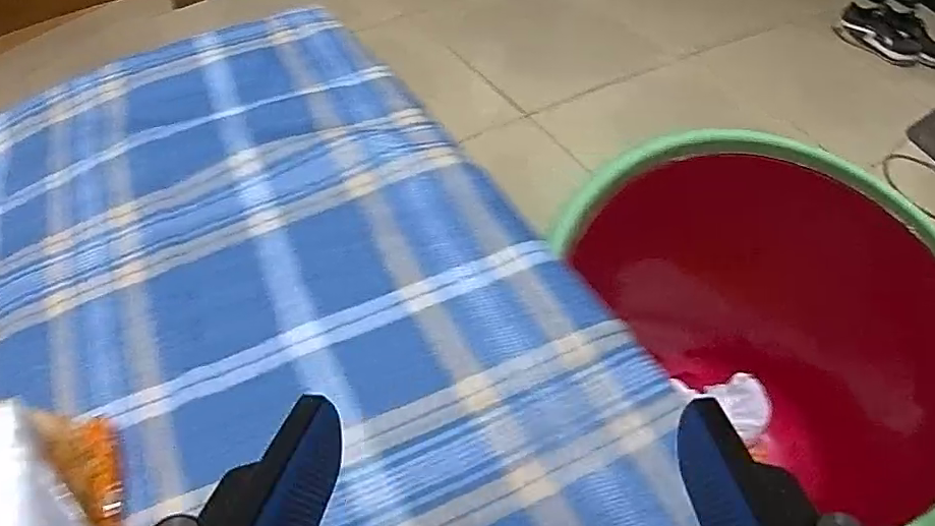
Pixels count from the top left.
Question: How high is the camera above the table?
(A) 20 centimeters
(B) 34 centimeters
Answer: A

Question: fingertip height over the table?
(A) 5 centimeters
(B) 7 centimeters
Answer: B

